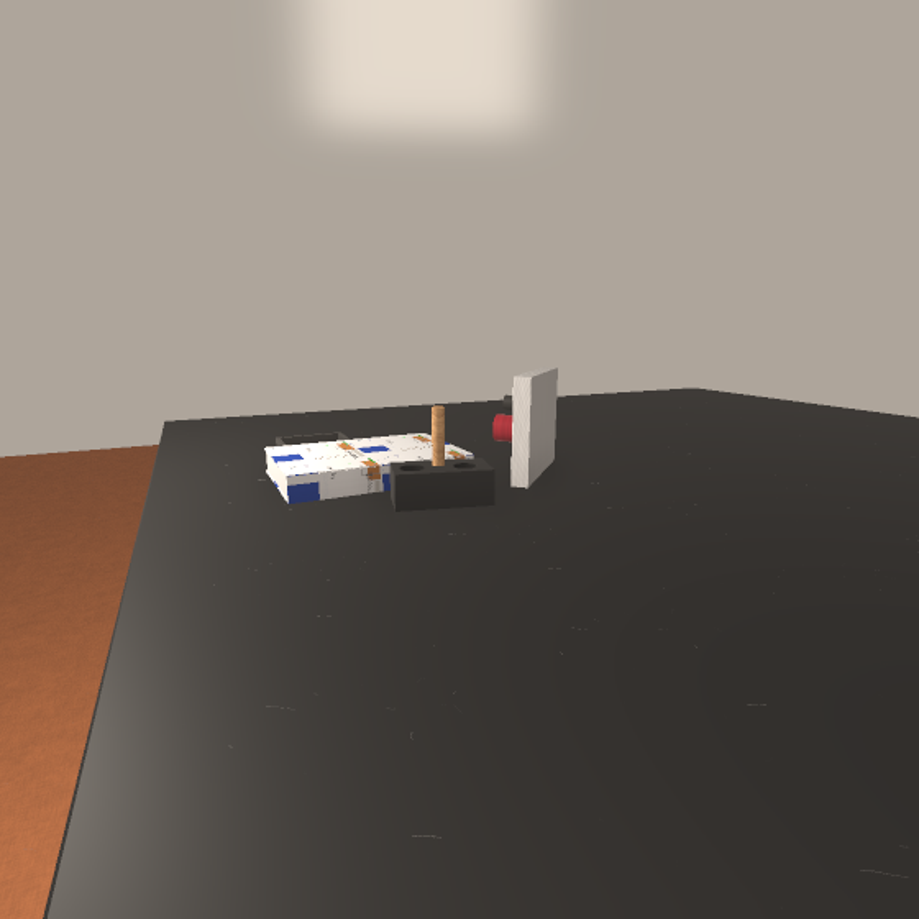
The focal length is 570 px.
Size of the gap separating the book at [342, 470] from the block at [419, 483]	0.021 metres
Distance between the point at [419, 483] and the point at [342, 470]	0.098 metres
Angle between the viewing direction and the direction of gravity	76°
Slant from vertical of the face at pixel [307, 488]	0°
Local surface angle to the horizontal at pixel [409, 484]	90°
